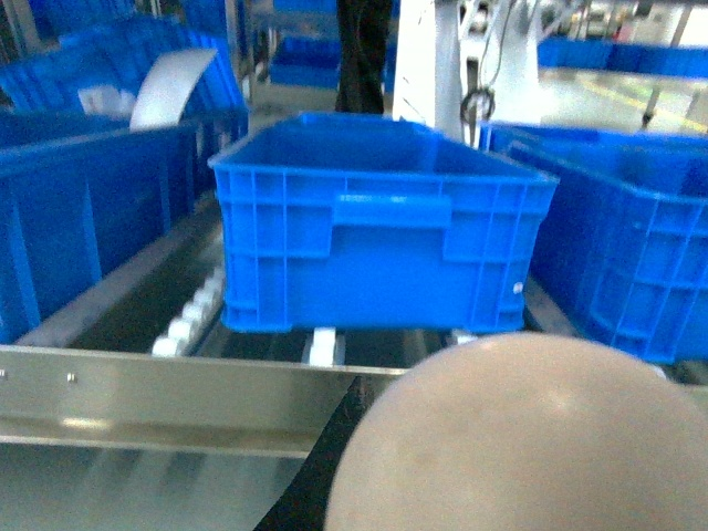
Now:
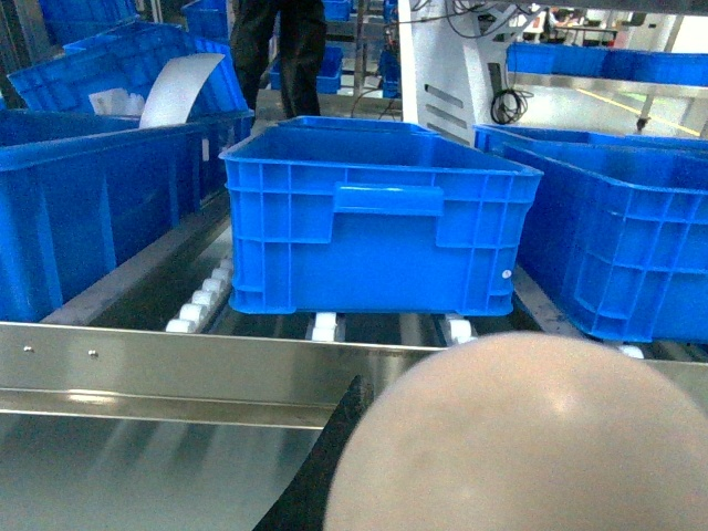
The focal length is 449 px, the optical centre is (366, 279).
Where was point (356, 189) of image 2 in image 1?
[357, 199]
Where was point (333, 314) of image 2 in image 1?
[332, 330]
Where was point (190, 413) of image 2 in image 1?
[178, 439]
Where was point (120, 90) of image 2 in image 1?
[110, 87]
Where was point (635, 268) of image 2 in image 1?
[658, 283]
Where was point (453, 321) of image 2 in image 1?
[459, 337]
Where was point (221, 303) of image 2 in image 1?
[213, 318]
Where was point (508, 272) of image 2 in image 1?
[519, 285]
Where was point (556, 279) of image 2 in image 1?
[570, 291]
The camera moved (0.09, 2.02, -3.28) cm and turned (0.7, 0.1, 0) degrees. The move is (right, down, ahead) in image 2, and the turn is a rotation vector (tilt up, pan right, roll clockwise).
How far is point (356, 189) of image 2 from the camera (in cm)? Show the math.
Same point in image 1: (357, 199)
Lens distortion: small
Corrected for the turn = (357, 199) rotated by (-0.7, -0.1, 0) degrees = (356, 205)
Disparity in y = 205 - 189 = 16 px
Pixels from centre = 205 - 279 = -74 px
Depth = (focal length × move down - pixels from centre × move ahead) / disparity = (449 × 2.02 - (-74) × (-3.28)) / 16 = (906.98 - 242.72) / 16 = 664.26 / 16 = 41.5 cm
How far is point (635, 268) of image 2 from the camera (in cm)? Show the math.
Same point in image 1: (658, 283)
Lens distortion: small
Corrected for the turn = (658, 283) rotated by (-0.7, -0.1, 0) degrees = (657, 288)
Disparity in x = 657 - 635 = 22 px
Pixels from centre = 657 - 366 = 291 px
Depth = (focal length × move right - pixels from centre × move ahead) / disparity = (449 × 0.09 - 291 × (-3.28)) / 22 = (40.41 - (-954.48)) / 22 = 994.89 / 22 = 45.2 cm
